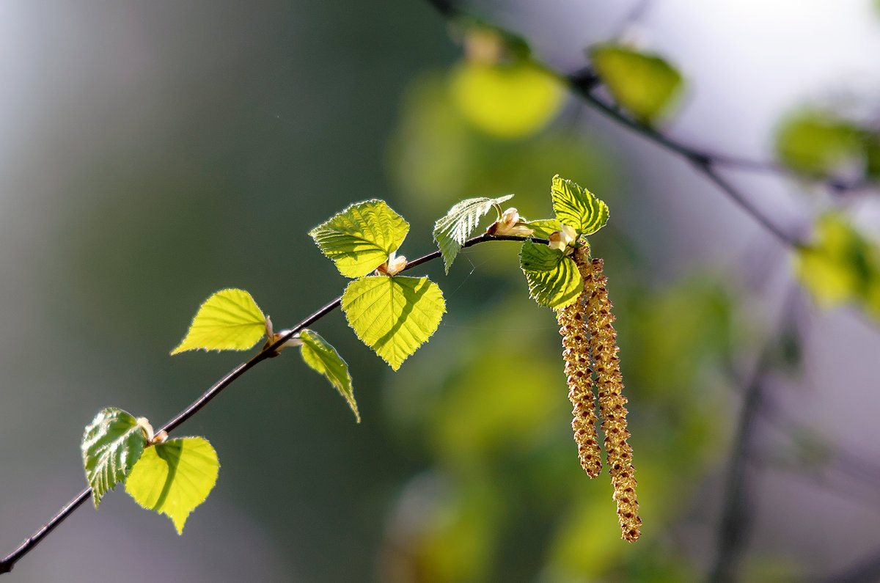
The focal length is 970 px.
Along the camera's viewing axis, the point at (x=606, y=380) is 0.172 m out.
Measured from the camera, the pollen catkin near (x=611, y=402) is 0.172 m away.
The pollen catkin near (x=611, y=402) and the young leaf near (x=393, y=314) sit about 0.044 m from each other.
